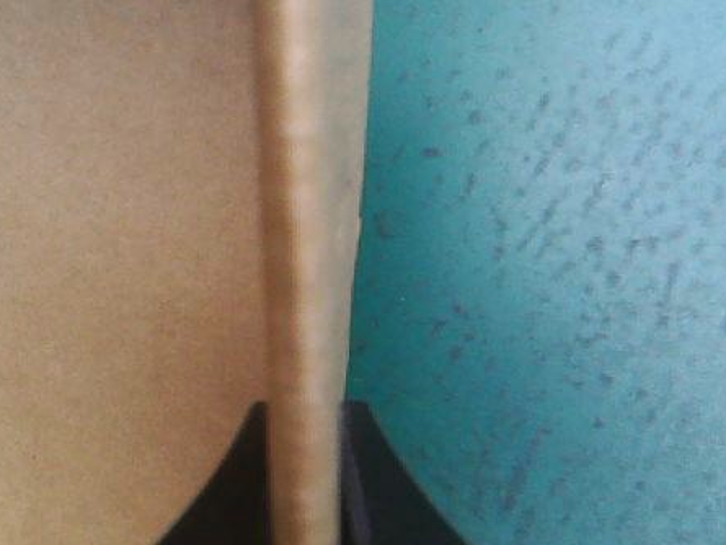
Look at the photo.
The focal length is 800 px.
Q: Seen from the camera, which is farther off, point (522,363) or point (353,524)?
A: Point (522,363)
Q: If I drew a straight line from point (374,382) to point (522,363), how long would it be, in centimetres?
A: Roughly 4.0 cm
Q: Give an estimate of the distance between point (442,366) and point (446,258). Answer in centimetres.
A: Roughly 2.9 cm
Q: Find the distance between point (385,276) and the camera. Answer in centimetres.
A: Roughly 22.5 cm
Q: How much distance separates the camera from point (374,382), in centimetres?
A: Roughly 22.6 cm
